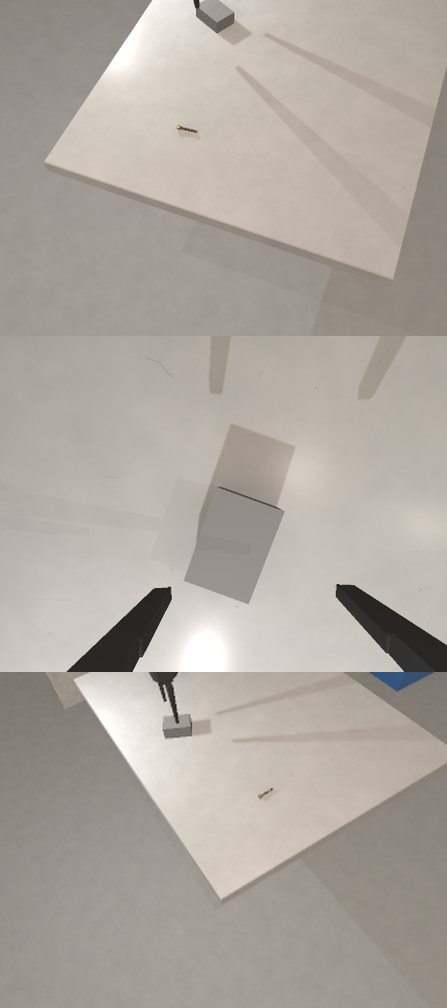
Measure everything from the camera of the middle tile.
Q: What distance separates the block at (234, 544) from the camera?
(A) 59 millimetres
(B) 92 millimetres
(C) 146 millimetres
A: C
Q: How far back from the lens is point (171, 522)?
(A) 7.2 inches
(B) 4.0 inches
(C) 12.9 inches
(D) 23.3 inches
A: A
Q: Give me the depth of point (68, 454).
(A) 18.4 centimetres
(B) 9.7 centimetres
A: A
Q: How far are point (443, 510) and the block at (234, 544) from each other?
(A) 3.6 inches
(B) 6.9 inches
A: B
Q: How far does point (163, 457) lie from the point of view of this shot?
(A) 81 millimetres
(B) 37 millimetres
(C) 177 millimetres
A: C
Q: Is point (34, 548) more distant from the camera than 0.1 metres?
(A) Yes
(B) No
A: A
